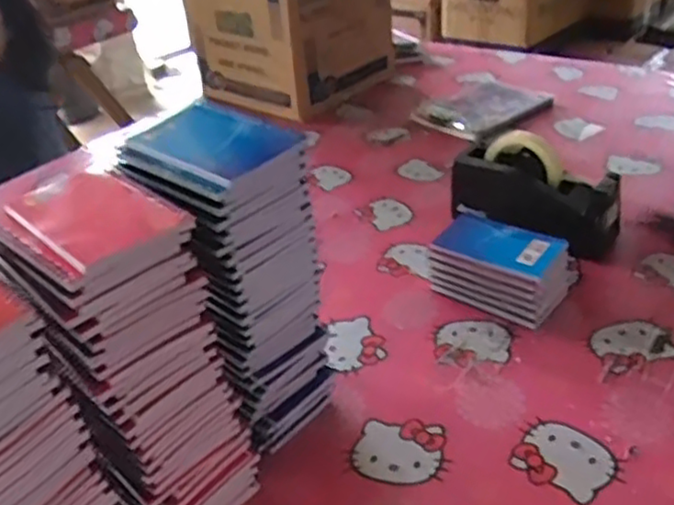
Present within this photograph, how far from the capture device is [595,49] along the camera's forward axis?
2.65 metres

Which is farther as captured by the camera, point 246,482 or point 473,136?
point 473,136

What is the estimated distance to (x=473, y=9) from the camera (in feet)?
7.66

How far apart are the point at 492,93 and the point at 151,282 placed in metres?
0.97

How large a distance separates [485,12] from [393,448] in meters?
2.00

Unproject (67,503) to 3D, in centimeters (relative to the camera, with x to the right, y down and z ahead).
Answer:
(-17.7, 16.5, 45.3)

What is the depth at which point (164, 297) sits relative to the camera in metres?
0.47

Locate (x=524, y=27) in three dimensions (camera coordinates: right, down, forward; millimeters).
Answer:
(605, -726, 2223)

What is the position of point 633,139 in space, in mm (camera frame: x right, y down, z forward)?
(491, -188, 1144)

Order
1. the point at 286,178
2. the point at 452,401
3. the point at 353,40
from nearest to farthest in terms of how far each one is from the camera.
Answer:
1. the point at 286,178
2. the point at 452,401
3. the point at 353,40

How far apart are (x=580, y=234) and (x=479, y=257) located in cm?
16.2

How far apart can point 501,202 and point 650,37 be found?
2.11 m

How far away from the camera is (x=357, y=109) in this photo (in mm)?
1307

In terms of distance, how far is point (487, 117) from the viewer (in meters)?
1.15

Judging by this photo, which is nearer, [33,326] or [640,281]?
[33,326]

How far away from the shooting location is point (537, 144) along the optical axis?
828 mm

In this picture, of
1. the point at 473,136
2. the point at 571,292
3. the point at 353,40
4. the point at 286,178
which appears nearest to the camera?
the point at 286,178

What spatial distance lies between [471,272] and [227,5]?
0.78 meters

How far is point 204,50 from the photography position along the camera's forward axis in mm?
1367

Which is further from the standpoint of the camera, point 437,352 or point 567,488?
point 437,352

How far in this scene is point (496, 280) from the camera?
737 mm

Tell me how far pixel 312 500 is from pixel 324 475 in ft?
0.10

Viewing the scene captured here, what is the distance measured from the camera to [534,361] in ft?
2.30
